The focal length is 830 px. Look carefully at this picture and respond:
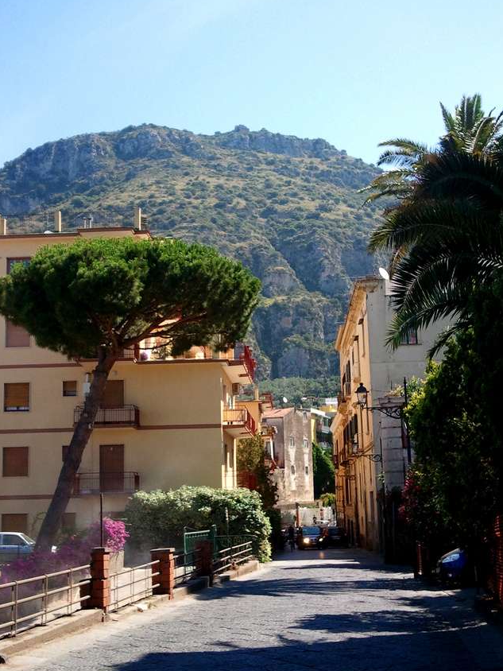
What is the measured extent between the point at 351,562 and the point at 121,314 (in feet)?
47.6

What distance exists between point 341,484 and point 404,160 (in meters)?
42.2

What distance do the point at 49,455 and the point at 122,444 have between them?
3.12 m

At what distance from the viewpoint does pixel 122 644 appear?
37.2 ft

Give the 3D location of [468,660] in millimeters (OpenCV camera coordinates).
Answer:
(2480, 3711, 9338)

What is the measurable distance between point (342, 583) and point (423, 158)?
1154 cm

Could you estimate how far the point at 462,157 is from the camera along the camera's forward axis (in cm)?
1329

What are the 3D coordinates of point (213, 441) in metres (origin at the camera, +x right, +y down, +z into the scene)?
(-1.56, 4.33, 33.60)

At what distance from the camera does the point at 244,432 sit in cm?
3784

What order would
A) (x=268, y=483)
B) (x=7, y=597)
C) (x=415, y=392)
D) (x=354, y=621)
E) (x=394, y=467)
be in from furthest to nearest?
(x=268, y=483)
(x=394, y=467)
(x=415, y=392)
(x=7, y=597)
(x=354, y=621)

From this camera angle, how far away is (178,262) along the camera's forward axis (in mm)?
25558

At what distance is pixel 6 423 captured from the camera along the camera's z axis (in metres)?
34.7

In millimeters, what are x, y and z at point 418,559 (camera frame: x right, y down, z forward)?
(4634, 6212, 22754)

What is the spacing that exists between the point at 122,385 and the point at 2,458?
5849mm

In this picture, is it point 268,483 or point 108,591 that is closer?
point 108,591

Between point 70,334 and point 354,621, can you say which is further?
point 70,334

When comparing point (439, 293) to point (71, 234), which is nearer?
point (439, 293)

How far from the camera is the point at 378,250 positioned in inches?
688

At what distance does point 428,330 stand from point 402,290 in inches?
913

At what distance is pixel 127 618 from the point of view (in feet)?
46.5

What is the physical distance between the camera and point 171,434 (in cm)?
3393

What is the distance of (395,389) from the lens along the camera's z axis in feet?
113

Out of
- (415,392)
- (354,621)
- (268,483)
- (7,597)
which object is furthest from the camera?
(268,483)
